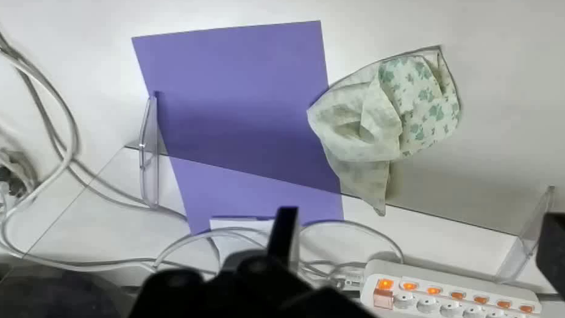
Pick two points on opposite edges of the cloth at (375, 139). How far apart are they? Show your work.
Actual span ~ 20.5 cm
Opposite edges: (329, 163), (457, 98)
Span in pixels = sqrt((457 - 329)**2 + (163 - 98)**2) = 144 px
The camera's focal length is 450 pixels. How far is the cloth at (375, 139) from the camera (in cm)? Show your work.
Distance from the camera = focal length * actual span / span in pixels = 450 * 20.5 / 144 = 64.1 cm
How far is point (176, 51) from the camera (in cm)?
61.2
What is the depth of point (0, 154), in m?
0.69
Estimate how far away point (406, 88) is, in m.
0.60
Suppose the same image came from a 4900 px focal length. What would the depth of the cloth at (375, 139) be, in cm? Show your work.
Distance from the camera = focal length * actual span / span in pixels = 4900 * 20.5 / 144 = 697.6 cm
